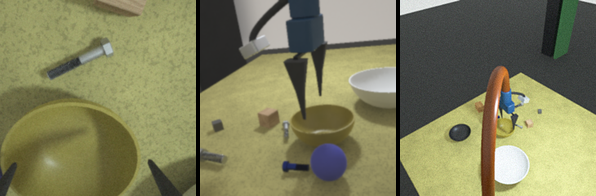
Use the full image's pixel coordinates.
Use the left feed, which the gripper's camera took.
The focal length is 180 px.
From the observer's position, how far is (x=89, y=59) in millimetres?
167

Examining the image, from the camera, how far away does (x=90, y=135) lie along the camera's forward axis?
20.7cm

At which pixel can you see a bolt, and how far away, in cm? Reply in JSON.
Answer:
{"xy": [82, 59], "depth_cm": 16.6}

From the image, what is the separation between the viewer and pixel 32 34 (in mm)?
165

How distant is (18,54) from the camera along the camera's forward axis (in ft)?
0.56

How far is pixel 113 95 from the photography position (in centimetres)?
19.6

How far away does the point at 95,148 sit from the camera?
21.4 cm

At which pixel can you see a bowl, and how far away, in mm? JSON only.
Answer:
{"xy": [71, 156], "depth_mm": 215}

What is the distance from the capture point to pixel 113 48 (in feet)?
0.58

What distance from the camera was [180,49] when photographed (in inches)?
7.35

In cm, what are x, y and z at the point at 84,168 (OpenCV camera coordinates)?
(-1.7, 8.5, 21.5)

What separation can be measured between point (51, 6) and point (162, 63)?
0.12 m

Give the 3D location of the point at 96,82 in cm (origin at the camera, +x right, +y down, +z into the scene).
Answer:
(-0.2, -1.6, 18.9)
